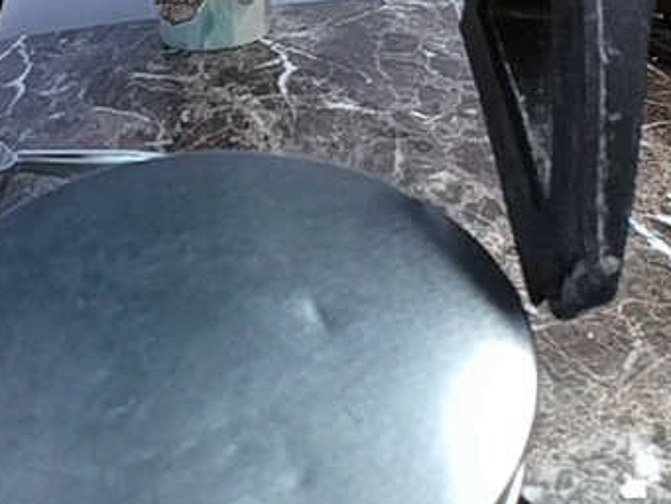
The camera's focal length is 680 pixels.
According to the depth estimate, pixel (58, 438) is 6 cm from the camera.
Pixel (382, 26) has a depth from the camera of 44 cm.
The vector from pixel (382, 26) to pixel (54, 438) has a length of 42 cm.
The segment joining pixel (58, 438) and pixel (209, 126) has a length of 26 cm.
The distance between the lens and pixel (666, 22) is 40 cm.
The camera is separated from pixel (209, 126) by 31 cm.
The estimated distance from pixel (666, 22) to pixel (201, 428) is 44 cm.
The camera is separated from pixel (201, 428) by 7 cm.
